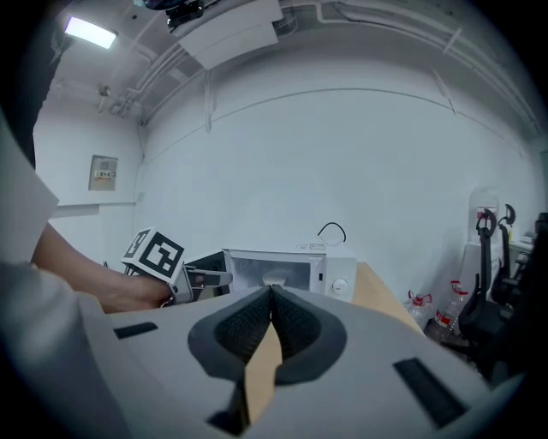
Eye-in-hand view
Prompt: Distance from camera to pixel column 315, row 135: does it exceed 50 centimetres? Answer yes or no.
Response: yes

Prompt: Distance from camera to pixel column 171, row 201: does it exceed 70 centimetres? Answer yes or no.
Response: yes

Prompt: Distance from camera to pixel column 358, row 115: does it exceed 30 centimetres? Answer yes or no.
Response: yes

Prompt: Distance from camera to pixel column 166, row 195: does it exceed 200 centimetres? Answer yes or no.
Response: no

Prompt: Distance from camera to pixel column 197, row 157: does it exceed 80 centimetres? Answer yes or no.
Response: yes

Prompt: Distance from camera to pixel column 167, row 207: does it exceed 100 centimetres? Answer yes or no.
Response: yes

